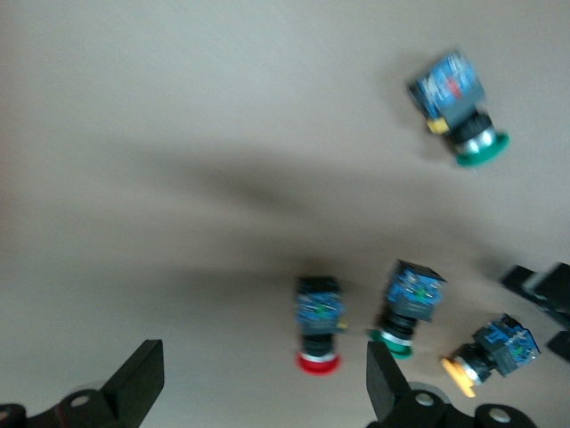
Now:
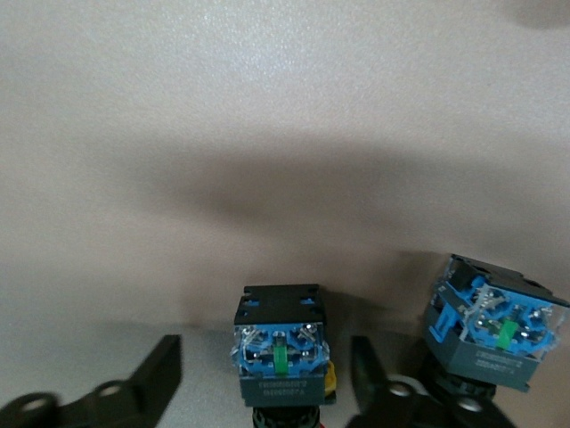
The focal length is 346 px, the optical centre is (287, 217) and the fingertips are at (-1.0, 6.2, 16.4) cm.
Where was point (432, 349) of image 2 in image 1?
[387, 304]
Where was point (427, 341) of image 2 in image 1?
[385, 300]
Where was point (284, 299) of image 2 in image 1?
[319, 282]
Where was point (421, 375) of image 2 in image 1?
[383, 317]
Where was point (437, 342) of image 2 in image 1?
[390, 300]
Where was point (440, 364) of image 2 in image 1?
[391, 310]
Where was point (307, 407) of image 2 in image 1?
[329, 336]
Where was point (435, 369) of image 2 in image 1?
[389, 313]
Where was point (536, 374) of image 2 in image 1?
[434, 313]
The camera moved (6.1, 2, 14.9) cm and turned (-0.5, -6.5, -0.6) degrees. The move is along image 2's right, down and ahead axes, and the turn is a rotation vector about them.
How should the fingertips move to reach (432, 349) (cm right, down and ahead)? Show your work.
Same point in image 1: (387, 304)
Lens distortion: small
With the camera's turn undone = (387, 304) rotated by (0.5, 6.5, 0.6) degrees = (430, 306)
Disparity in y = 306 - 349 = -43 px
Pixels from centre = 306 - 217 = 89 px
Depth = (focal length * move down - pixels from centre * move ahead) / disparity = (346 * 2 - 89 * 14.9) / (-43) = (692 - 1326.1) / (-43) = -634.1 / (-43) = 14.7 cm
Right of the camera = (x - centre x) * depth / focal length = (432 - 287) * 14.7 / 346 = 6.2 cm
Down from the camera = (y - centre y) * depth / focal length = (349 - 217) * 14.7 / 346 = 5.6 cm
Offset = (right, down, depth) - fingertips = (6.2, 5.6, 14.7) - (-1.0, 6.2, 16.4) = (7.2, -0.6, -1.7) cm
Would the fingertips close on that exact spot? no
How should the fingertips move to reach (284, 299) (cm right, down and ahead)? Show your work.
Same point in image 1: (319, 282)
Lens distortion: small
With the camera's turn undone = (319, 282) rotated by (0.5, 6.5, 0.6) degrees = (358, 281)
Disparity in x = 358 - 284 = 74 px
Pixels from centre = 358 - 287 = 71 px
Depth = (focal length * move right - pixels from centre * move ahead) / disparity = (346 * 6.1 - 71 * 14.9) / 74 = (2110.6 - 1057.9) / 74 = 1052.7 / 74 = 14.2 cm
Right of the camera = (x - centre x) * depth / focal length = (284 - 287) * 14.2 / 346 = -0.1 cm
Down from the camera = (y - centre y) * depth / focal length = (299 - 217) * 14.2 / 346 = 3.4 cm
Offset = (right, down, depth) - fingertips = (-0.1, 3.4, 14.2) - (-1.0, 6.2, 16.4) = (0.9, -2.8, -2.2) cm
Would the fingertips close on that exact spot? no
